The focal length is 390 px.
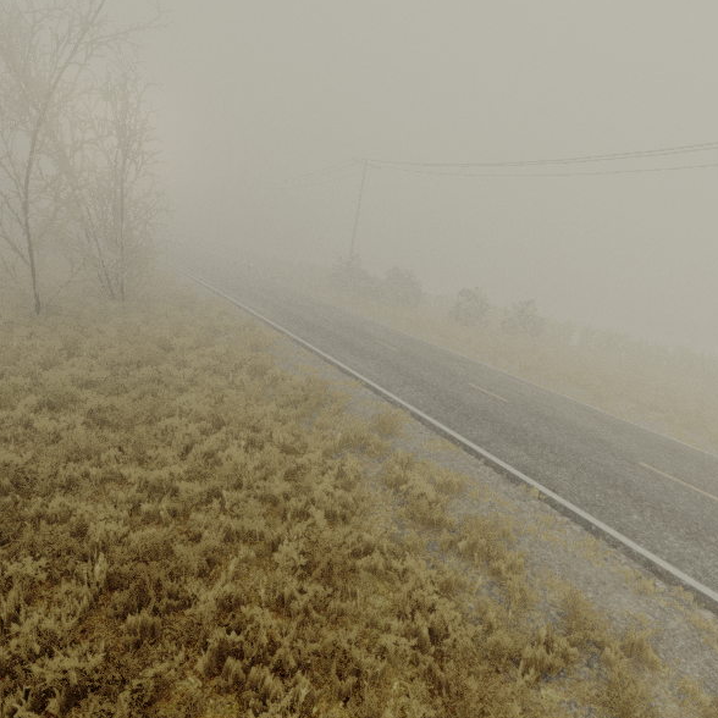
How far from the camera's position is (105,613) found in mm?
4741

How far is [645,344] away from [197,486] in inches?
1116

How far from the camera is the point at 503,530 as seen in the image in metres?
6.89

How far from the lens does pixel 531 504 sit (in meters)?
7.99

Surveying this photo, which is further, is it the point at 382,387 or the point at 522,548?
the point at 382,387

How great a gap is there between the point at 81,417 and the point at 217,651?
626 centimetres

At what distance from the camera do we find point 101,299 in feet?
62.5

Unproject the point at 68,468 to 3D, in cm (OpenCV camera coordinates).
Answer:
(-496, 187, 688)

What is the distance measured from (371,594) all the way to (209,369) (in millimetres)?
9898

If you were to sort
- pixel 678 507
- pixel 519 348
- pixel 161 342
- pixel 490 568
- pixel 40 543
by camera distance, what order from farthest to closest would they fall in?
pixel 519 348 > pixel 161 342 > pixel 678 507 > pixel 490 568 > pixel 40 543

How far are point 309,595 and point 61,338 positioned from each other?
13.1 metres

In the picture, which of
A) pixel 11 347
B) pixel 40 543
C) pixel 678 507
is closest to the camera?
pixel 40 543

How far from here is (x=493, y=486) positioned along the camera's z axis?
334 inches

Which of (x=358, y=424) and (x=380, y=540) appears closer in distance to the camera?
(x=380, y=540)

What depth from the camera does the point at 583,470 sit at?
30.2ft

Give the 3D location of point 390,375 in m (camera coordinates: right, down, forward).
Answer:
(1.15, 0.60, 14.29)

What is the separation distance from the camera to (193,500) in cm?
663

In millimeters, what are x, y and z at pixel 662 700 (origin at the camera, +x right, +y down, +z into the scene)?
(3586, 4029, 4538)

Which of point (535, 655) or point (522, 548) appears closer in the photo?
point (535, 655)

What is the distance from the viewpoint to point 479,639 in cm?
512

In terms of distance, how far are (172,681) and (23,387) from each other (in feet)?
25.5

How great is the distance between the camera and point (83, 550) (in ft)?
18.0
